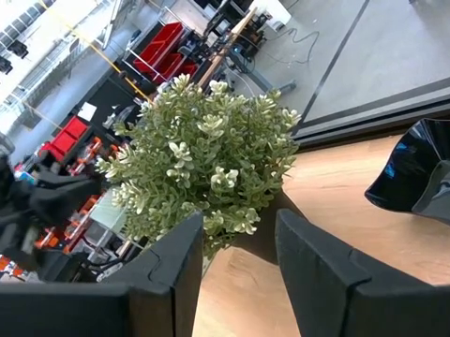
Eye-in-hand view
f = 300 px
(1) Which direction, left or right, aligns the end effector with the wavy-rimmed plate at pixel [449, 173]?
Solution: Right.
(2) Find the distance between the wavy-rimmed plate at pixel [449, 173] and the camera.
Solution: 249 mm.
